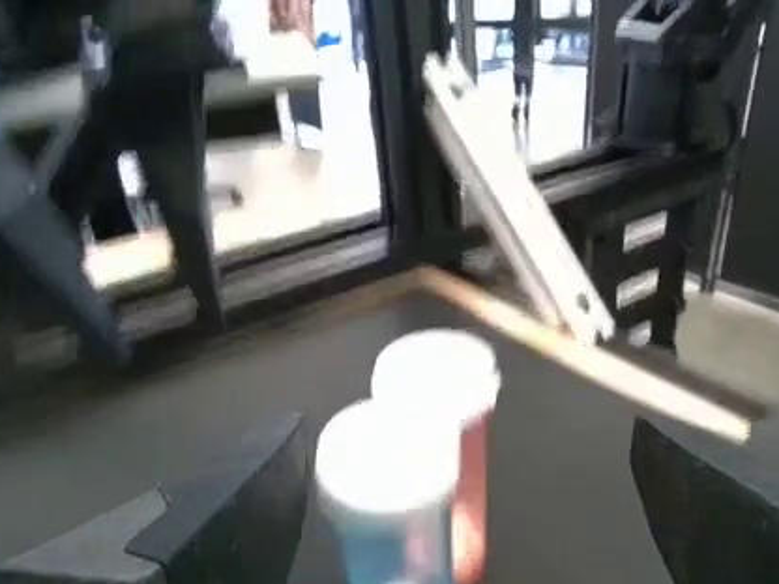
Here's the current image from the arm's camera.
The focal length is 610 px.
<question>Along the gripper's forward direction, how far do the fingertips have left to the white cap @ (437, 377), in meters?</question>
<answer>0.027 m</answer>
